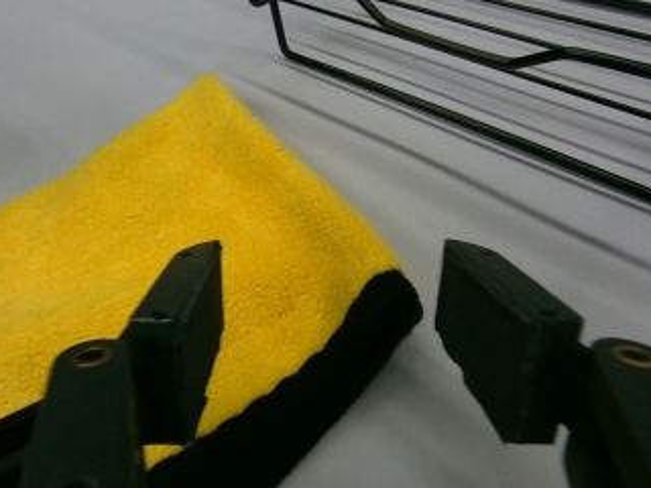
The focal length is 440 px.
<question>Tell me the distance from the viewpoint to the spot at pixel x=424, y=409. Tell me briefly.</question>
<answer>Its depth is about 0.133 m.</answer>
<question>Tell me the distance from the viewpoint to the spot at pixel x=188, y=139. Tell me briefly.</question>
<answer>Its depth is about 0.195 m.</answer>
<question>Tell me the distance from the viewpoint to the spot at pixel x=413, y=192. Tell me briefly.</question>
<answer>Its depth is about 0.178 m.</answer>
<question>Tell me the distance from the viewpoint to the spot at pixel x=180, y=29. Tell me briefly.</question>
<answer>Its depth is about 0.264 m.</answer>
